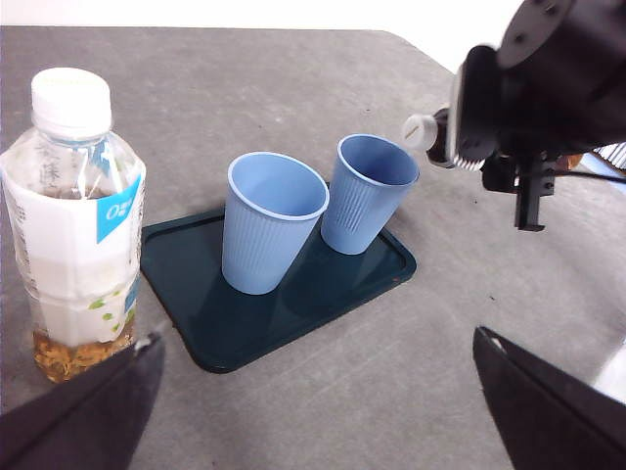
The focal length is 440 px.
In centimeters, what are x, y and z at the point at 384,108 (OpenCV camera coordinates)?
(11.3, -22.4, 78.0)

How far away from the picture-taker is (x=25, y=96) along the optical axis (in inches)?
20.02

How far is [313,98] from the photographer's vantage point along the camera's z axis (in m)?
0.724

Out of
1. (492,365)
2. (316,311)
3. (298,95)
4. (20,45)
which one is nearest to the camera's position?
(492,365)

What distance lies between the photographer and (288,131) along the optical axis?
0.628m

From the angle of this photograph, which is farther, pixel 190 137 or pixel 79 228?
pixel 190 137

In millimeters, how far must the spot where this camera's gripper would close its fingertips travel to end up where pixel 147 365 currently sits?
46

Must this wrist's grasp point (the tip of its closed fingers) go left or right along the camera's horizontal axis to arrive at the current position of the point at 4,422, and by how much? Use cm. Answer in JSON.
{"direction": "left", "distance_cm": 5.7}

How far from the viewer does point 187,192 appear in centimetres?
47.7

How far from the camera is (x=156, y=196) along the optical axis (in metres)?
0.458

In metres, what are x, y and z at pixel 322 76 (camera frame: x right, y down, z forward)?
(0.004, -0.284, 0.796)

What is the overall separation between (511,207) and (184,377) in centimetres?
53.3

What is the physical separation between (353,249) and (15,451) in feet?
1.349

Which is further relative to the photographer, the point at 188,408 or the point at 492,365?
the point at 188,408

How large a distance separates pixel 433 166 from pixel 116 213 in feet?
1.807

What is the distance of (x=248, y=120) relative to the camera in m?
0.615

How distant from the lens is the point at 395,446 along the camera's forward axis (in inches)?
13.65

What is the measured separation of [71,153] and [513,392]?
0.640ft

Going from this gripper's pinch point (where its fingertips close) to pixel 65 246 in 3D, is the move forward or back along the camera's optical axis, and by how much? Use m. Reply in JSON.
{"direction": "forward", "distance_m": 0.090}

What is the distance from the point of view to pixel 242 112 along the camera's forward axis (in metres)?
0.627

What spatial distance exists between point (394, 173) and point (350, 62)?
51.7 centimetres

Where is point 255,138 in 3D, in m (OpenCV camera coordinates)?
(-0.086, -0.129, 0.591)

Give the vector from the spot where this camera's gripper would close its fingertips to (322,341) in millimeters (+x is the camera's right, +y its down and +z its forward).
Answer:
(1, 64, 272)

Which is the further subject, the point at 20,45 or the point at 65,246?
the point at 20,45

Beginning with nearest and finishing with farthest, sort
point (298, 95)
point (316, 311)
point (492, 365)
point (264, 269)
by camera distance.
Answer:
point (492, 365)
point (264, 269)
point (316, 311)
point (298, 95)

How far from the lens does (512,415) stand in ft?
0.332

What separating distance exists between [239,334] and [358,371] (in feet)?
0.352
